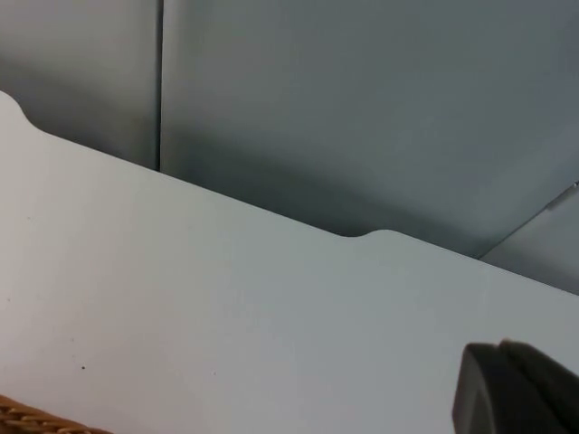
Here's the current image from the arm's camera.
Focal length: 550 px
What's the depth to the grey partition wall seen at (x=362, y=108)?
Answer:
505 mm.
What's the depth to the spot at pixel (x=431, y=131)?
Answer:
508 mm.
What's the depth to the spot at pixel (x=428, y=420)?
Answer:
520 mm.
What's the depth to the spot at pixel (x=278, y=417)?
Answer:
488 mm.
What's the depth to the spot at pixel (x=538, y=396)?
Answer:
95 mm.
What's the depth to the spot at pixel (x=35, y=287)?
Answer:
489 mm.
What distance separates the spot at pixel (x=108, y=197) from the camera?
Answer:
546 mm.
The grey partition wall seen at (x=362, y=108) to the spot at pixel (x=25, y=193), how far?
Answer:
326 mm.
